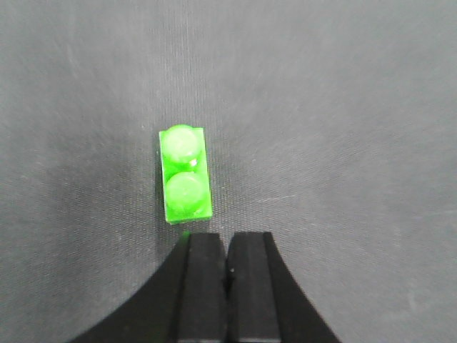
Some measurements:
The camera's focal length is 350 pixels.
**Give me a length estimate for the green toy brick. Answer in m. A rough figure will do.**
0.06

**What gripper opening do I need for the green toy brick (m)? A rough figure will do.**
0.03

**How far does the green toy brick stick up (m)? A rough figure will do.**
0.05

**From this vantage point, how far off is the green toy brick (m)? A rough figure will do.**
0.22

